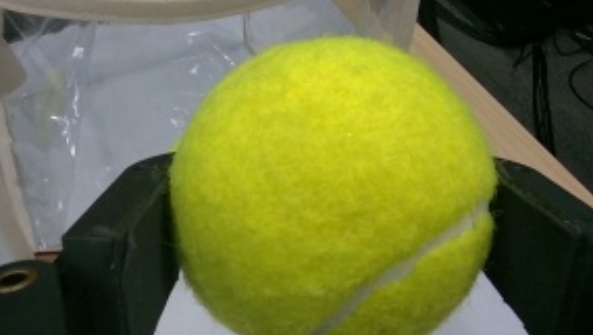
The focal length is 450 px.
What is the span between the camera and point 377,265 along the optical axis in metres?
0.073

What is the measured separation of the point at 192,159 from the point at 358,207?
0.031 meters

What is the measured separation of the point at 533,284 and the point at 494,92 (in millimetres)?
1508

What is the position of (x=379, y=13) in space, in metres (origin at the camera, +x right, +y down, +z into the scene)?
(0.049, -0.091, 0.265)

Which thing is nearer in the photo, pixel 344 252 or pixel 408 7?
pixel 344 252

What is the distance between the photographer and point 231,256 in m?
0.076

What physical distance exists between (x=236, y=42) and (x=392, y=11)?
9.45 inches

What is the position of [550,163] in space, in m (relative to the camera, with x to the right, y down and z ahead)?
(0.248, -0.004, 0.445)

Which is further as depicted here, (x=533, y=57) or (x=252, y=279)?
(x=533, y=57)

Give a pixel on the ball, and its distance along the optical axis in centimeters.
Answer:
[331, 198], 7.1 centimeters

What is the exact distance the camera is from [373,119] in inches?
2.90

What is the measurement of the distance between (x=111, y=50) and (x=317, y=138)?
419 mm

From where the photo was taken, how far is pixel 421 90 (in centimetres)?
8.0

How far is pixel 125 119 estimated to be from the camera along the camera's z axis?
1.271 ft

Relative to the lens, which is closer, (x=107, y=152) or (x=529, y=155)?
(x=107, y=152)

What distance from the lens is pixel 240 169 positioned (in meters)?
0.075

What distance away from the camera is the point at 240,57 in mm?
450

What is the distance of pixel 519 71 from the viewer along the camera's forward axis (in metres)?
1.513
